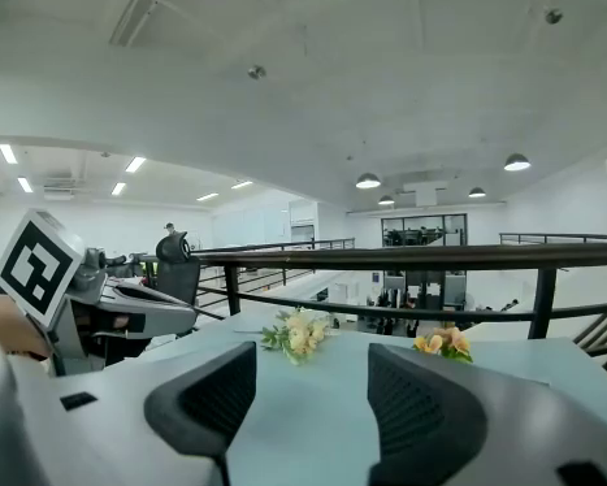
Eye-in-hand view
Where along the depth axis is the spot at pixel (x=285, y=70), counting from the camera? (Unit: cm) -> 222.2 cm
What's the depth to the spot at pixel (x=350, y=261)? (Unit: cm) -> 68.9 cm
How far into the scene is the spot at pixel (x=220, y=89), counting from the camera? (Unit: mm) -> 2167 mm
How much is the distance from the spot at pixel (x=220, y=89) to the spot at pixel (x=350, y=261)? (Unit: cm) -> 291.3 cm
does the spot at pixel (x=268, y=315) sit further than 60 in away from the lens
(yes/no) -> no
